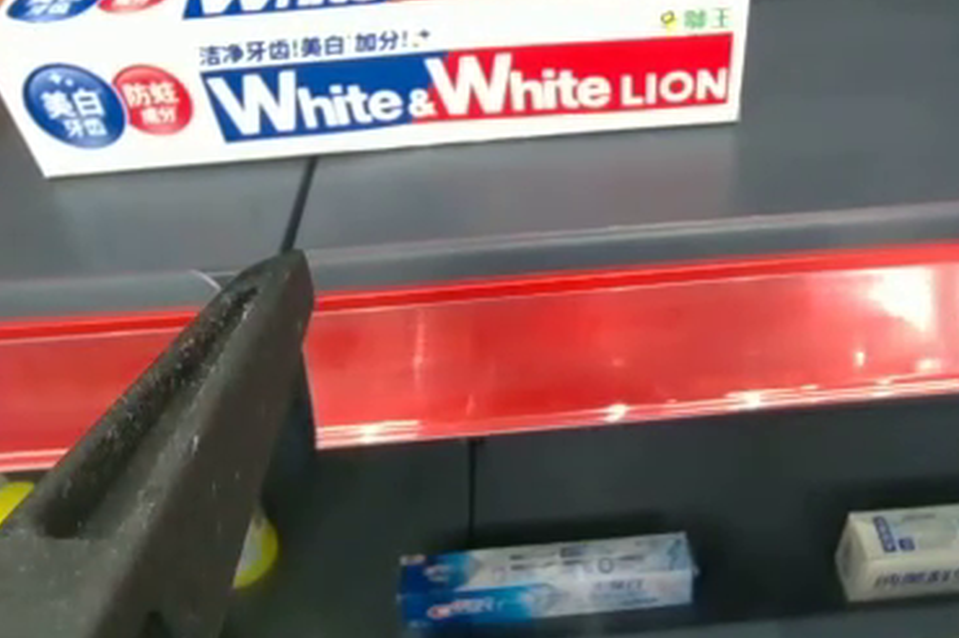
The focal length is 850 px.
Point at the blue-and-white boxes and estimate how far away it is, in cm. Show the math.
Pixel: (540, 587)
Edges: (399, 594), (693, 568)
Apparent size = sqrt((693 - 399)**2 + (594 - 568)**2) = 295 px
True size ~ 20.5 cm
Depth = focal length * true size / apparent size = 850 * 20.5 / 295 = 59.1 cm
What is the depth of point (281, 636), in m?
0.602
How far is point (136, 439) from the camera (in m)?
0.091
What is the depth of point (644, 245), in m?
0.219
